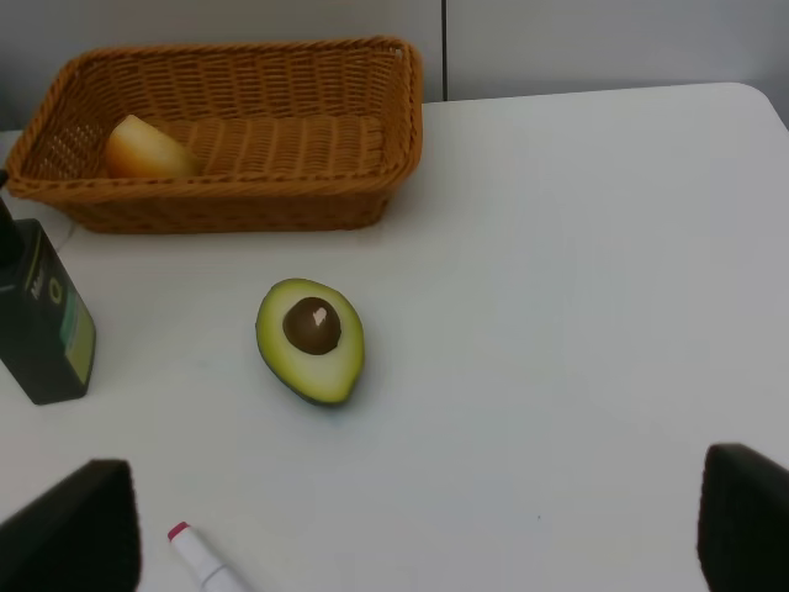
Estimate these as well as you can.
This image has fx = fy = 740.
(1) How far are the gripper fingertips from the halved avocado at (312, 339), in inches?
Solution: 12.8 in.
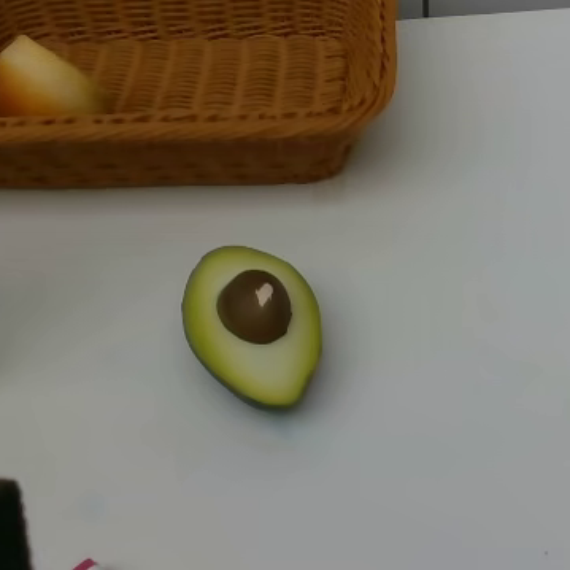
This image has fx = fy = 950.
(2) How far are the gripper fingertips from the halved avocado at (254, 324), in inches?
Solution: 12.8 in.
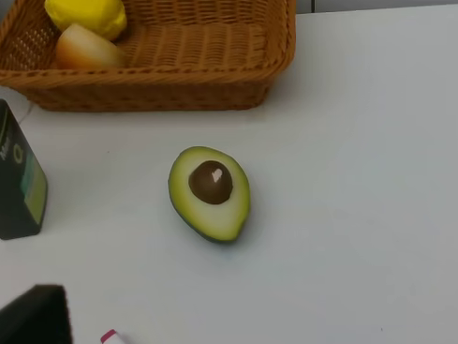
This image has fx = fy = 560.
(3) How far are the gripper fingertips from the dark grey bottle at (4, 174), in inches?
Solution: 14.1 in.
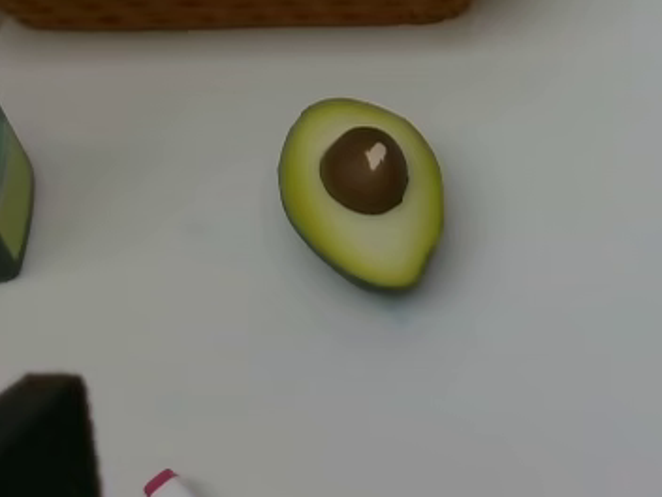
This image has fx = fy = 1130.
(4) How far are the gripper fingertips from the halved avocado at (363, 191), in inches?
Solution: 12.8 in.
